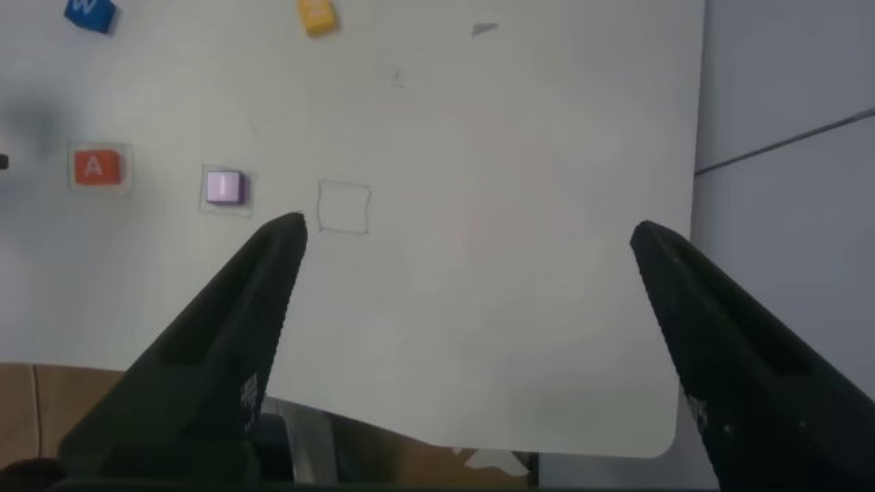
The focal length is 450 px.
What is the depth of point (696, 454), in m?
0.460
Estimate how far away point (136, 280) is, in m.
0.410
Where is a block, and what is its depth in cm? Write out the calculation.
Location: (99, 163)
Edges: (97, 151), (97, 185)
Apparent span = 185 - 151 = 34 px
True span ≈ 3.1 cm
Distance = focal length · true span / apparent span = 450 · 3.1 / 34 = 41.0 cm
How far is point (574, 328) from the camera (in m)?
0.451
